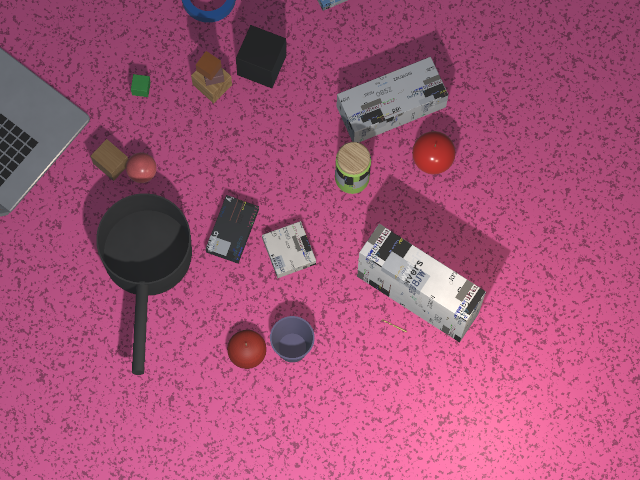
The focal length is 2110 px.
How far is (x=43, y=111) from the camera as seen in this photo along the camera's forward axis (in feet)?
12.957

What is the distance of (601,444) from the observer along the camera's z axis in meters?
3.800

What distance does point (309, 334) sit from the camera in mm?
3795

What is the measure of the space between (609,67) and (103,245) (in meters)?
1.009

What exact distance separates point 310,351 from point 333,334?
2.07 inches

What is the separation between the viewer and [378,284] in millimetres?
3834

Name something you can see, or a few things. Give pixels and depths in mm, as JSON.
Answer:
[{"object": "box", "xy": [392, 100], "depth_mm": 3896}, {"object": "pot", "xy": [144, 254], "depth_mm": 3885}]

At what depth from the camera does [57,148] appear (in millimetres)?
3930

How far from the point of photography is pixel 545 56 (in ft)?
13.119

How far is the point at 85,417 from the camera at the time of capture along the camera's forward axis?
12.489 feet

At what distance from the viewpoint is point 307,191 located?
12.873ft

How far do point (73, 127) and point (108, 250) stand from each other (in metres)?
0.246

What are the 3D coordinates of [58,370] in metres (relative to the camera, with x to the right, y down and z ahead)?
(-0.474, 0.236, 3.829)

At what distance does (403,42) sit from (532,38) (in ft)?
0.803

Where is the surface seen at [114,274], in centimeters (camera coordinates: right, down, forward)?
(-36.7, 6.2, 378.0)
